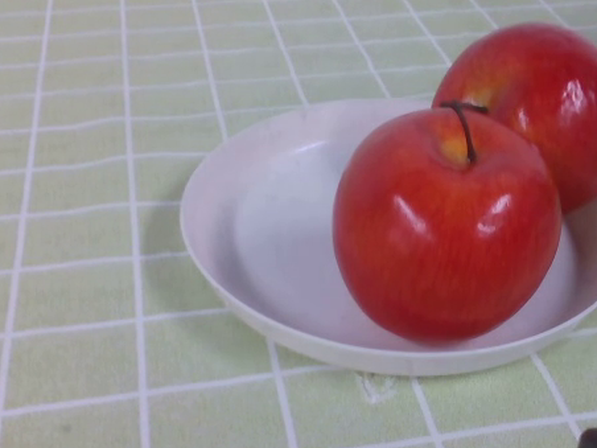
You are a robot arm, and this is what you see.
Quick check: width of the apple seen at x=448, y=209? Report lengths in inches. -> 3.1 in or so.
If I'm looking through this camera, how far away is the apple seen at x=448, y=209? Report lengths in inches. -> It's about 9.9 in away.
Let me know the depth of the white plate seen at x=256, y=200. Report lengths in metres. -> It's about 0.367 m away.
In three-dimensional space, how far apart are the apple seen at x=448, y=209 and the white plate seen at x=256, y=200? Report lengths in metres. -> Approximately 0.137 m.
